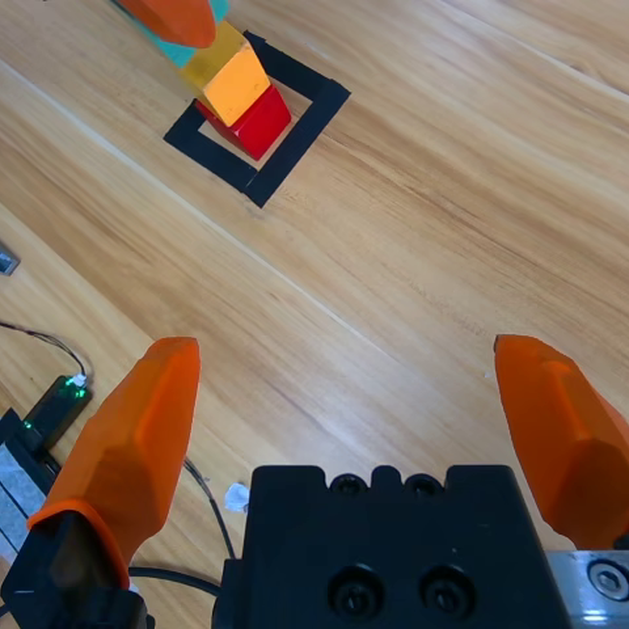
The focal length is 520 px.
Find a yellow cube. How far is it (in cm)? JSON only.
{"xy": [227, 77], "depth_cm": 29.4}
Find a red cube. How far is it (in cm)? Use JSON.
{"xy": [265, 121], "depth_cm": 34.1}
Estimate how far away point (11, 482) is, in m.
0.346
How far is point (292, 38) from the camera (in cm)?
37.3
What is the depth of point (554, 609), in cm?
6.4
